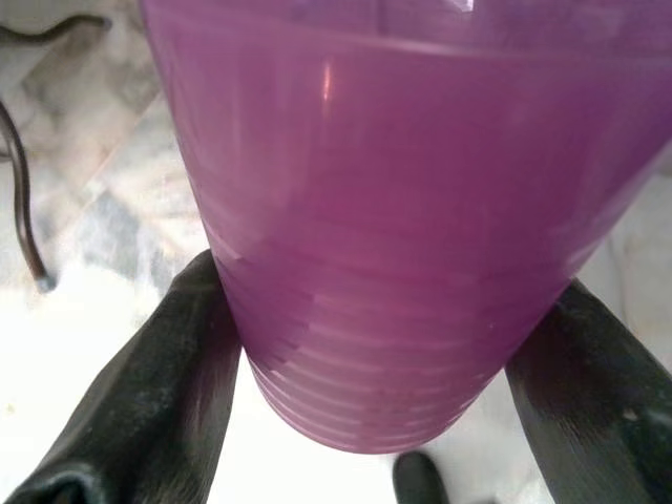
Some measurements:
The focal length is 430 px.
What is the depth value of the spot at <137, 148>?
Roughly 32.0 inches.
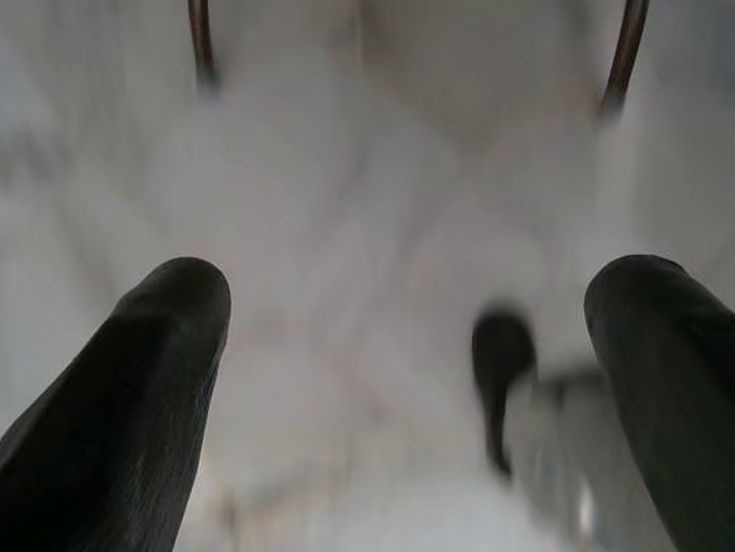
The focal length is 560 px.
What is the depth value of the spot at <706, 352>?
Roughly 2.8 inches.
